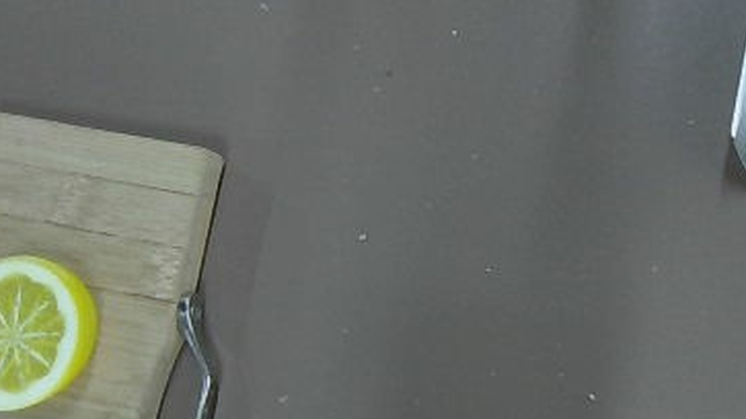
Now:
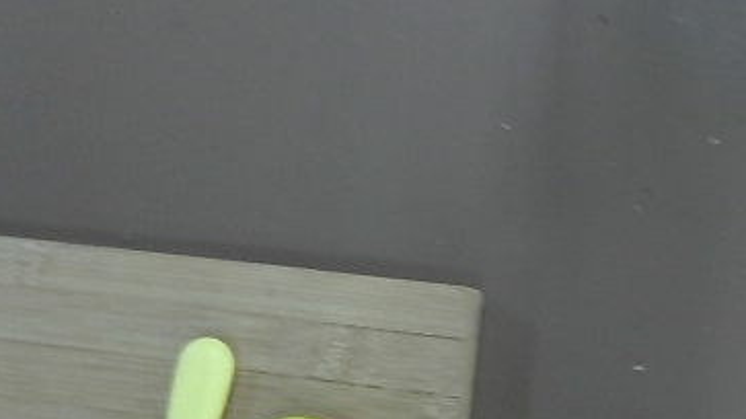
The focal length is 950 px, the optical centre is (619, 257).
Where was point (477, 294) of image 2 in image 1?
[214, 156]
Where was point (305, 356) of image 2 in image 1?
[45, 200]
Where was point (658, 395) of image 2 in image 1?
[378, 264]
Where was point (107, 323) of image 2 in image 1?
out of view
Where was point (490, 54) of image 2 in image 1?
out of view
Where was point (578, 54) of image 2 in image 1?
out of view
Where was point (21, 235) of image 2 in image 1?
out of view
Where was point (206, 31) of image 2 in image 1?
out of view
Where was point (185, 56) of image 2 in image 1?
out of view
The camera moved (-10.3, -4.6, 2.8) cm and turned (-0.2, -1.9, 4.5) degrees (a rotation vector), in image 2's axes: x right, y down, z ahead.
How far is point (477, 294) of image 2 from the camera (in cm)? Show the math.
Match in image 1: (214, 156)
Lens distortion: small
Corrected for the turn = (214, 156) rotated by (0.2, 1.9, -4.5) degrees = (244, 184)
Parallax in x = 244 - 477 = -233 px
Pixels from centre = 244 - 619 = -375 px
Depth = (focal length × move right - pixels from centre × move ahead) / parallax = (950 × (-10.3) - (-375) × 2.8) / (-233) = (-9785 - (-1050)) / (-233) = -8735 / (-233) = 37.5 cm
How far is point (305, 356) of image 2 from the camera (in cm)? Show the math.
Match in image 1: (45, 200)
Lens distortion: small
Corrected for the turn = (45, 200) rotated by (0.2, 1.9, -4.5) degrees = (84, 241)
Parallax in x = 84 - 305 = -221 px
Pixels from centre = 84 - 619 = -535 px
Depth = (focal length × move right - pixels from centre × move ahead) / parallax = (950 × (-10.3) - (-535) × 2.8) / (-221) = (-9785 - (-1498)) / (-221) = -8287 / (-221) = 37.5 cm
